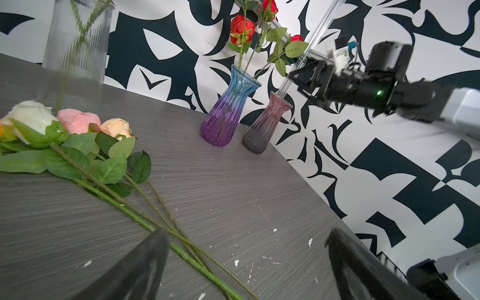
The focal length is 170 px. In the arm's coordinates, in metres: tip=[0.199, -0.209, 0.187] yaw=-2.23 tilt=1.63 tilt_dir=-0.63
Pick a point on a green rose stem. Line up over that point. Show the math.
Green rose stem: at (82, 183)
Spot straight below the gripper: below the picture
Offset right in the picture: about -0.165 m
Offset up in the picture: about 0.133 m
Picture right, in the arm's axes = (cos(yaw), sin(yaw)) = (cos(-2.23), sin(-2.23)) = (-0.612, -0.790)
Picture up, in the arm's axes = (-sin(yaw), cos(yaw)) = (0.790, -0.612)
Move = offset right * picture right + offset up * picture up = -0.165 * (-0.612, -0.790) + 0.133 * (0.790, -0.612) = (0.206, 0.049) m
Goal = tip + move = (0.199, -0.209) + (0.206, 0.049) = (0.405, -0.160) m
Length of the move = sqrt(0.206^2 + 0.049^2) = 0.212 m
Lined up to begin with (within 0.02 m)? 0.212 >= 0.02, so no
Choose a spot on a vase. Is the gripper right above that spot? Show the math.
Vase: at (219, 125)
Spot straight below the gripper: below the picture
Offset right in the picture: about -0.029 m
Offset up in the picture: about 0.424 m
Picture right, in the arm's axes = (cos(yaw), sin(yaw)) = (cos(-2.23), sin(-2.23)) = (-0.612, -0.790)
Picture up, in the arm's axes = (-sin(yaw), cos(yaw)) = (0.790, -0.612)
Move = offset right * picture right + offset up * picture up = -0.029 * (-0.612, -0.790) + 0.424 * (0.790, -0.612) = (0.353, -0.237) m
Goal = tip + move = (0.199, -0.209) + (0.353, -0.237) = (0.552, -0.446) m
Length of the move = sqrt(0.353^2 + (-0.237)^2) = 0.425 m
Lined up (within 0.02 m)? 0.425 >= 0.02, so no
